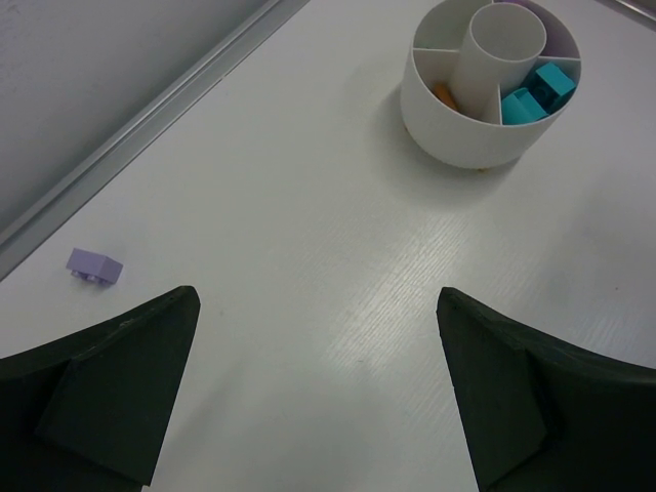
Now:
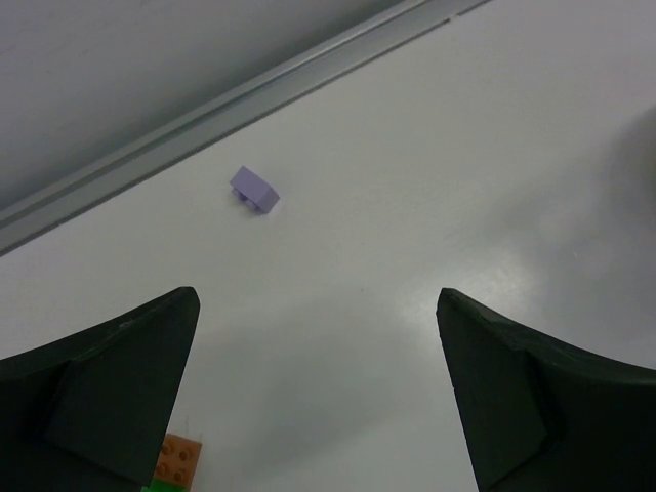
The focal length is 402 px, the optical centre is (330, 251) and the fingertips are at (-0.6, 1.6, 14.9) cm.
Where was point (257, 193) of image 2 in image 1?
[95, 267]
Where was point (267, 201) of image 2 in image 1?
[109, 271]
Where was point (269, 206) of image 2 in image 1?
[114, 276]
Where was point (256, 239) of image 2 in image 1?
[112, 309]
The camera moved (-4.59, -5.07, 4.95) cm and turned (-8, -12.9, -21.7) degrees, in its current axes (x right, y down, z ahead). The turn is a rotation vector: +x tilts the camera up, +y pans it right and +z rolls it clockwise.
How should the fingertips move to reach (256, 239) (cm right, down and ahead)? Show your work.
Same point in image 1: (112, 309)
Lens distortion: small
Corrected for the turn = (112, 309) rotated by (8, 12.9, 21.7) degrees = (221, 190)
Shift in y = 190 − 239 = -49 px
Pixels from centre = 190 − 251 = -61 px
Depth = (focal length × move down − pixels from centre × move ahead) ÷ shift = (402 × (-5.07) − (-61) × 4.95) ÷ (-49) = (-2038.14 − (-301.95)) ÷ (-49) = -1736.19 ÷ (-49) = 35.4 cm
Right of the camera = (x − centre x) × depth ÷ focal length = (256 − 330) × 35.4 ÷ 402 = -6.5 cm
Down from the camera = (y − centre y) × depth ÷ focal length = (239 − 251) × 35.4 ÷ 402 = -1.1 cm
From the fingertips = (right, down, depth) − fingertips = (-6.5, -1.1, 35.4) − (-0.6, 1.6, 14.9) = (-5.9, -2.7, 20.5) cm
Would the fingertips close on that exact spot? no
